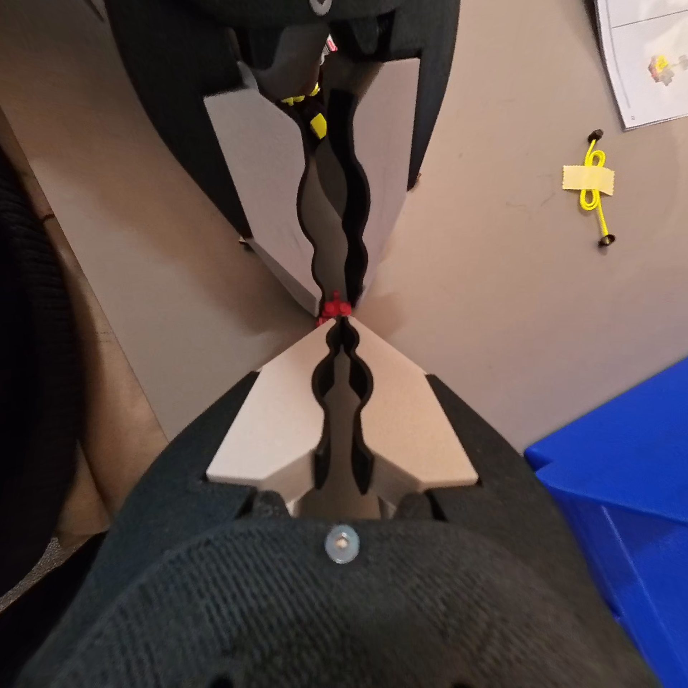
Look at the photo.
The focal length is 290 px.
[INFO] relative depth pixel (0, 300) wrt pixel (263, 33): 8 centimeters.
[INFO] relative depth pixel (428, 469) wrt pixel (152, 684): 3 centimeters.
[INFO] more distant of pixel (137, 163) / pixel (399, 75): Pixel (137, 163).
